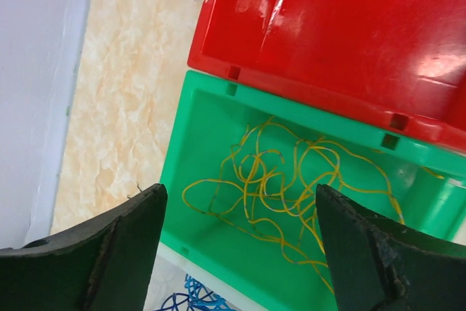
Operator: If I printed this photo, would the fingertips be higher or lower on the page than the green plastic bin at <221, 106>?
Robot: lower
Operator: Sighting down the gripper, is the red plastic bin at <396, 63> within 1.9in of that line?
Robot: no
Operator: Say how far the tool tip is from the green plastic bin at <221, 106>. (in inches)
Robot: 3
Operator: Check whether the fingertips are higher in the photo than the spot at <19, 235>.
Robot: yes
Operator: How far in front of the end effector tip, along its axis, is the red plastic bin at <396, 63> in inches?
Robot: 4
